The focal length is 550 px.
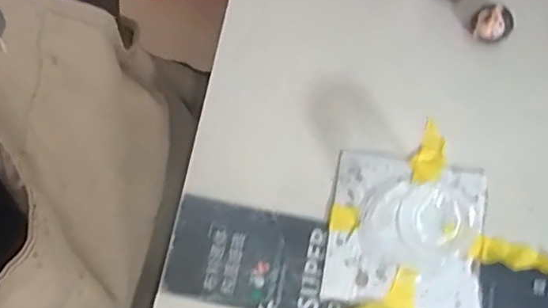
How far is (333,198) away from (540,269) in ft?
0.426

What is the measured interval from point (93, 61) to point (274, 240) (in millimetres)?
147

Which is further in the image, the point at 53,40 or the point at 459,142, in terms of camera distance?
the point at 459,142

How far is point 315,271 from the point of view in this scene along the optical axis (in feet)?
1.084

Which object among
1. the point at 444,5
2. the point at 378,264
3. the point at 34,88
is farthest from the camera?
the point at 444,5

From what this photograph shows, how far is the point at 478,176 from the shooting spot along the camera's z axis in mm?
340

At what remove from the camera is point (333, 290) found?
325 millimetres

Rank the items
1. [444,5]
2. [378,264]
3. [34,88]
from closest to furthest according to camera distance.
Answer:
[34,88]
[378,264]
[444,5]

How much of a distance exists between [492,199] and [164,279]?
204 millimetres

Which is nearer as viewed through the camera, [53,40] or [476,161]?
[53,40]

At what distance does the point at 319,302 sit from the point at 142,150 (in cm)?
13.7

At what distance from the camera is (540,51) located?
0.361 metres

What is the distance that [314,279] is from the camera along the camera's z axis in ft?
1.081

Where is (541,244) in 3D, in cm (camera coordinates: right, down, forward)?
(16.1, 5.4, 33.1)

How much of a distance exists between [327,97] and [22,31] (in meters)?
0.190

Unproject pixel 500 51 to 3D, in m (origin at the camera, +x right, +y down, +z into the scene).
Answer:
(0.148, -0.067, 0.358)

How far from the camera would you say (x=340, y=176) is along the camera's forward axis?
0.342 metres

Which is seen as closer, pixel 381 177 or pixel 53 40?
pixel 53 40

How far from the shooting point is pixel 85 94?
260mm

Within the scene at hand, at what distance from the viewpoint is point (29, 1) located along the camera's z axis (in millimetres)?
234

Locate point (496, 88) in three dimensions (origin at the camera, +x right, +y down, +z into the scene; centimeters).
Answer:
(14.2, -4.2, 34.8)

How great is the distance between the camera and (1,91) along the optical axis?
0.732 ft

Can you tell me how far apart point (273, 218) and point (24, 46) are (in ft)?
0.562
